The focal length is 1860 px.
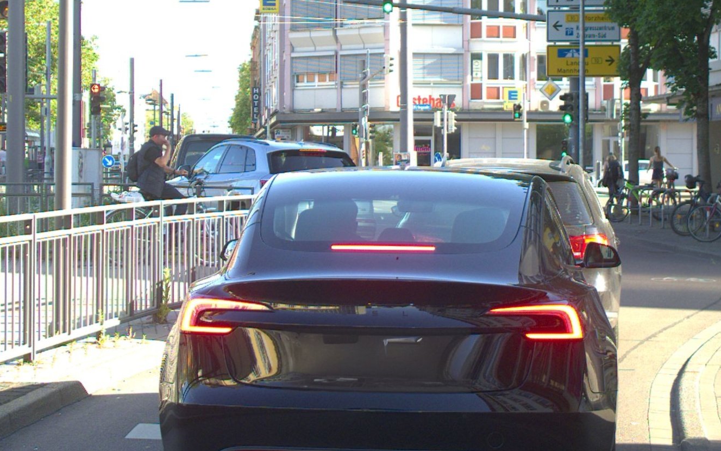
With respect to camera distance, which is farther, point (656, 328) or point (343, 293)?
point (656, 328)

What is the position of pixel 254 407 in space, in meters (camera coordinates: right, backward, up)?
(-0.40, -6.96, -0.67)

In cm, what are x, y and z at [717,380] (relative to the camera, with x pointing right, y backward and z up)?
(240, -1261, -103)

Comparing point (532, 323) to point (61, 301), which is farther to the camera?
point (61, 301)

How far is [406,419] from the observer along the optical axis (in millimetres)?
6800

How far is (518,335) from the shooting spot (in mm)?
6901

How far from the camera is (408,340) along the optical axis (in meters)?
6.87

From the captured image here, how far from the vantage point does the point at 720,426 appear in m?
10.4

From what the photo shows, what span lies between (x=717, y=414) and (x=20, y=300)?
4191 mm

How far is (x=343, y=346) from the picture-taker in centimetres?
690

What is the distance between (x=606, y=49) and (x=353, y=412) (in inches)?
1692

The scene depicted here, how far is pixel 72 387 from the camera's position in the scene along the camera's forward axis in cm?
1093

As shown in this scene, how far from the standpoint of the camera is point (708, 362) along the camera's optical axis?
1364cm

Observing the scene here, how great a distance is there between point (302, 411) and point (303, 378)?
15 cm

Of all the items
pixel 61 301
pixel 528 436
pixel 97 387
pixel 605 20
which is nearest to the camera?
pixel 528 436

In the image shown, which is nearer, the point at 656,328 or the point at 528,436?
the point at 528,436

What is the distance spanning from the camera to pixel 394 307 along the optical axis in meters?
6.86

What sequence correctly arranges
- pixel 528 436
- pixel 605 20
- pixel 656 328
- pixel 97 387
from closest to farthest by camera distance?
pixel 528 436 < pixel 97 387 < pixel 656 328 < pixel 605 20

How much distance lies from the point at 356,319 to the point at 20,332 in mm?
4872

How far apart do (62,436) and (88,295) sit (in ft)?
9.17

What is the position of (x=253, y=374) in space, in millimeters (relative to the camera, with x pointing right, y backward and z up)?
(-399, -6949, -552)

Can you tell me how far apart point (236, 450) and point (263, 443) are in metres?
0.12

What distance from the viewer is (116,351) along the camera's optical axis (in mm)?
12839
